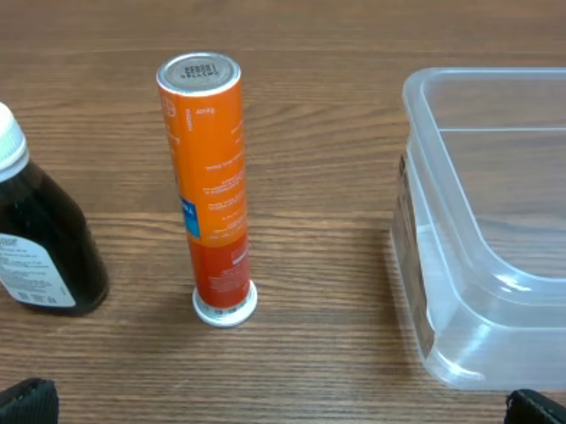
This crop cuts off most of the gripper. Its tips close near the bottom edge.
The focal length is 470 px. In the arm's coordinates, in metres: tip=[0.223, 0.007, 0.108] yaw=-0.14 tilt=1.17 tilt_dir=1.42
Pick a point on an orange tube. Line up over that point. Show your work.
Orange tube: pixel (209, 183)
Where the gripper would land: below the image
Offset right in the image: about -0.026 m
Offset up in the image: about 0.091 m
Image right, in the arm's axes = (cos(yaw), sin(yaw)) = (cos(-0.14), sin(-0.14)) = (0.990, -0.140)
Image up, in the arm's axes = (-sin(yaw), cos(yaw)) = (0.140, 0.990)
Move = offset right * image right + offset up * image up = -0.026 * (0.990, -0.140) + 0.091 * (0.140, 0.990) = (-0.013, 0.094) m
Goal = tip + move = (0.223, 0.007) + (-0.013, 0.094) = (0.210, 0.101) m
Distance to move = sqrt((-0.013)^2 + 0.094^2) = 0.095 m
Lined up already (within 0.02 m)? 0.095 >= 0.02, so no
